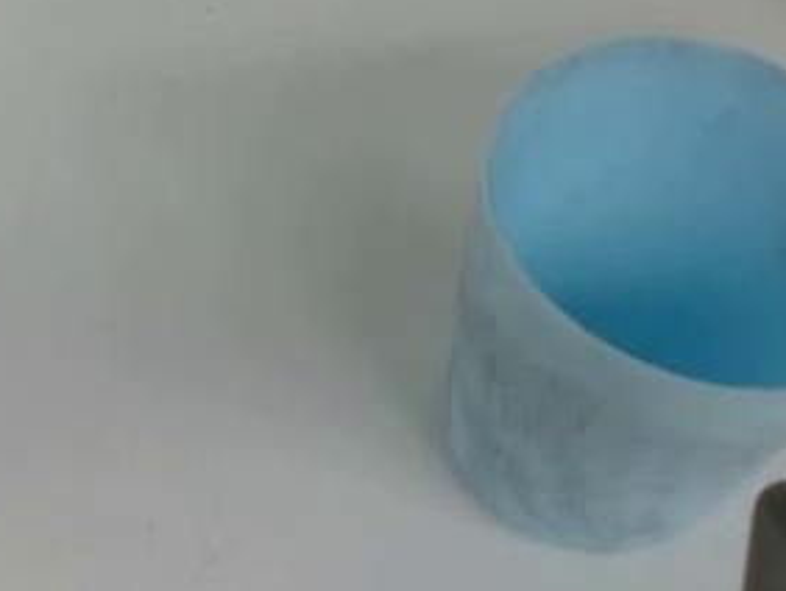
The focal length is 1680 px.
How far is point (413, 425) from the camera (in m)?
0.39
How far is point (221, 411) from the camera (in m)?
0.39
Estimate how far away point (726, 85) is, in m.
0.33
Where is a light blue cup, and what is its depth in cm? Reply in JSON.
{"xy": [695, 257], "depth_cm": 35.2}
